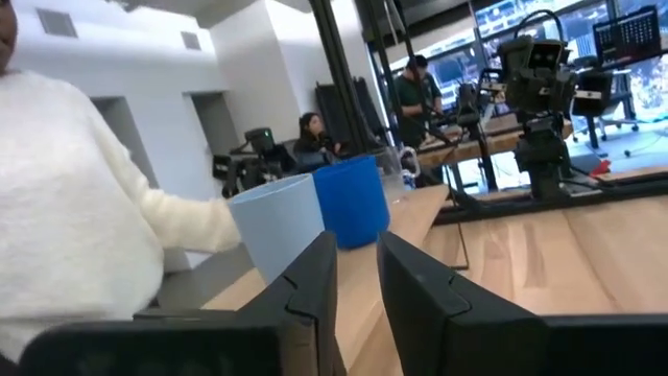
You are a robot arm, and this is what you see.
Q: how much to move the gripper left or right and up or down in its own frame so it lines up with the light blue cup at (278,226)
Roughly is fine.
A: 0.05 m left / 0.07 m down.
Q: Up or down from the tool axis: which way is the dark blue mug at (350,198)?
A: Down.
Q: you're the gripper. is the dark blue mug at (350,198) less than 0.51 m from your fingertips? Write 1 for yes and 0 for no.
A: 1
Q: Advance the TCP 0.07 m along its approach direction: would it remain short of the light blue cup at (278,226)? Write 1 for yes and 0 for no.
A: 1
